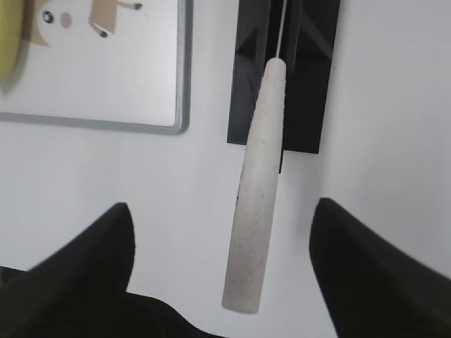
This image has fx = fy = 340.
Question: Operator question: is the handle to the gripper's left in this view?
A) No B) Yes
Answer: A

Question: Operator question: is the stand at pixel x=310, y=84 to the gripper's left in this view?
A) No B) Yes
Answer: A

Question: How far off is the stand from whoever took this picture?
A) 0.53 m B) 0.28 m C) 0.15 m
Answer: B

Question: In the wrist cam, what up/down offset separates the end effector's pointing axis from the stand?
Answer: 0.01 m up

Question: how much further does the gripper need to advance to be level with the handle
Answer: 0.04 m

